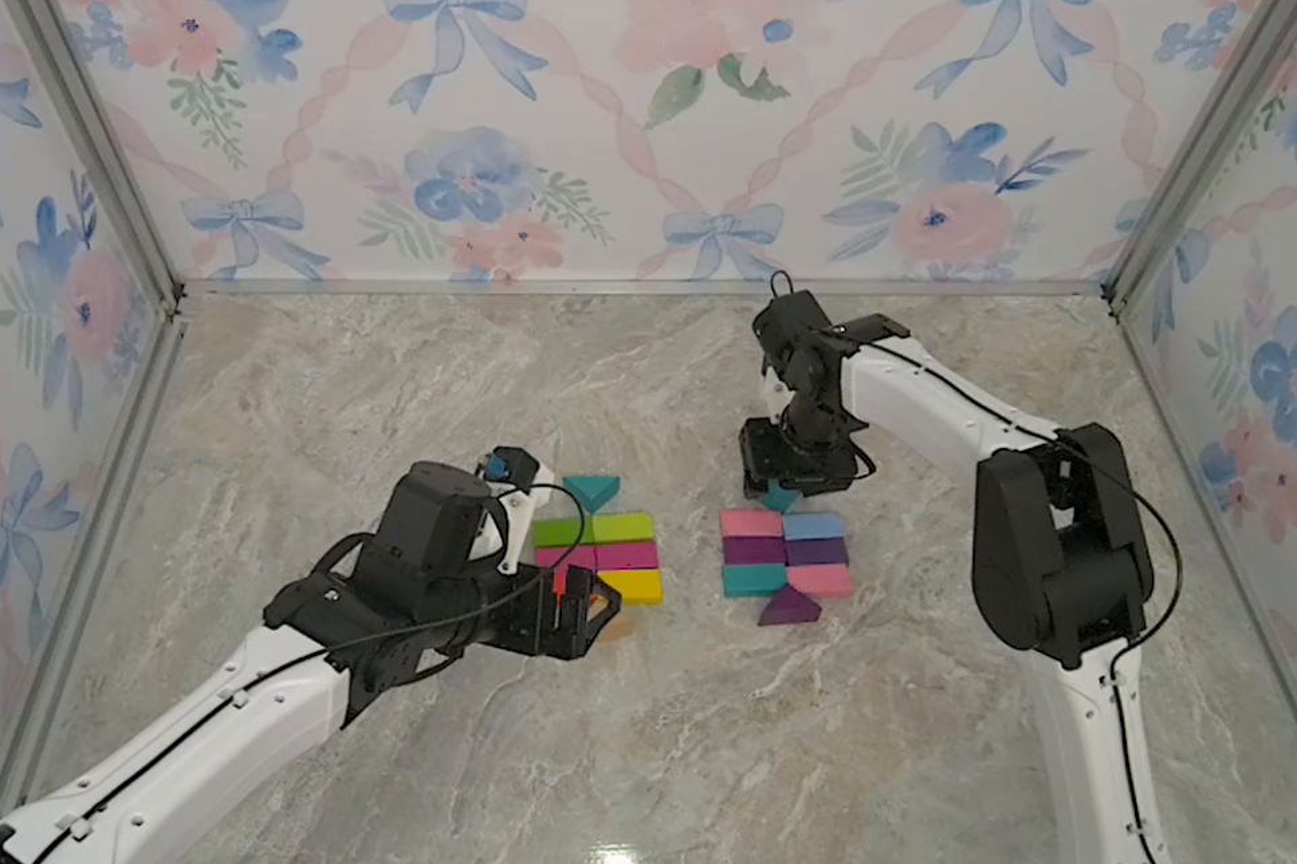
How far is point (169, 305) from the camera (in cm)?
125.1
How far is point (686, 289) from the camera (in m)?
1.247
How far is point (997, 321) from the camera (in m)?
1.206
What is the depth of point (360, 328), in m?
1.199
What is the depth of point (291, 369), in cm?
115.7
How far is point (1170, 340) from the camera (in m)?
1.184
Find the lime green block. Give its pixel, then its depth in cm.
(612, 527), 101.1 cm
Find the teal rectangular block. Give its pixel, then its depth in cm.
(739, 580), 98.7 cm
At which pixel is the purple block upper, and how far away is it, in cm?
(741, 549), 99.8 cm
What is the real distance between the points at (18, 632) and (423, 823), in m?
0.443
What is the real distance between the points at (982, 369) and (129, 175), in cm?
99.6
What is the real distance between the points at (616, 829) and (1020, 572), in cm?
41.8
